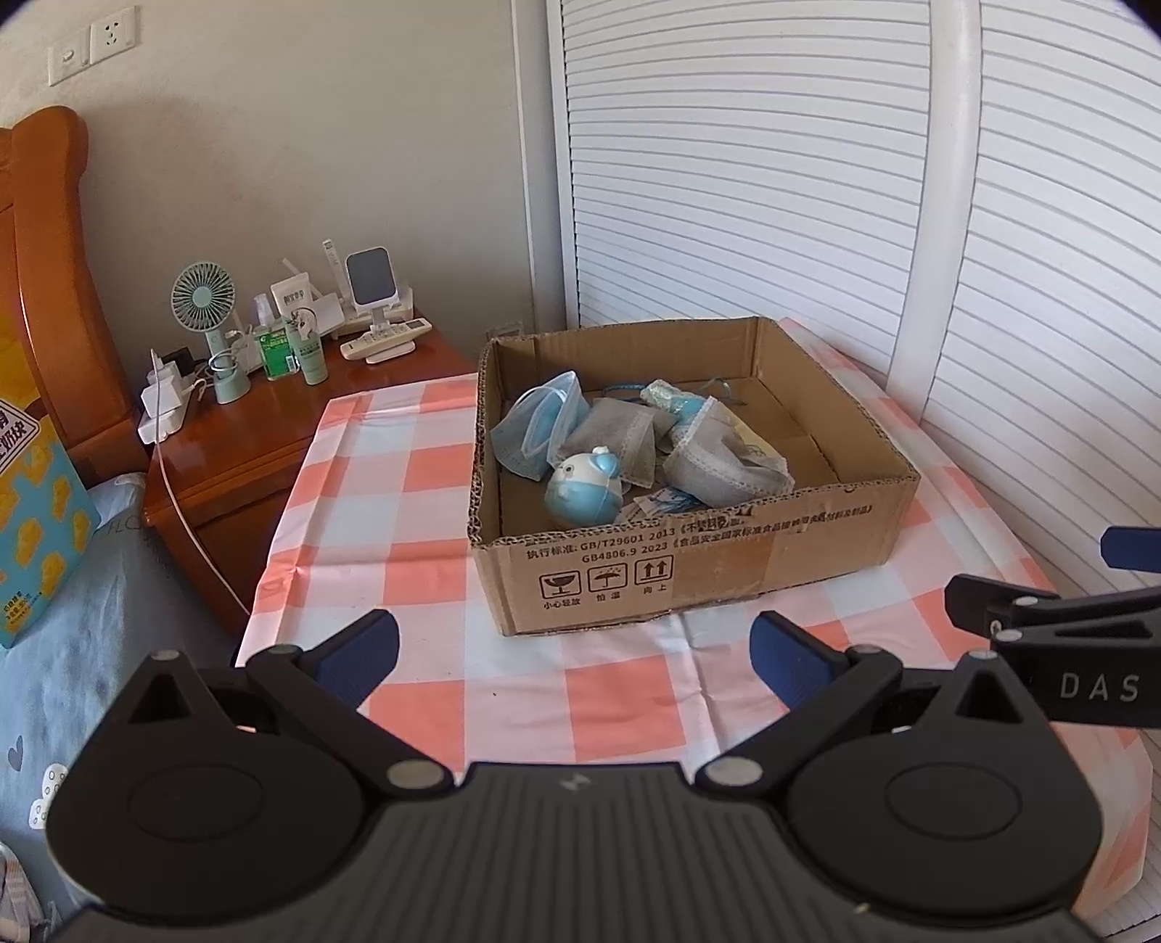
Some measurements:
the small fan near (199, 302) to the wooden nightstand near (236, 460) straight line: 257 millimeters
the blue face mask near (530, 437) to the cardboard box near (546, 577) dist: 122 millimeters
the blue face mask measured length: 77 millimeters
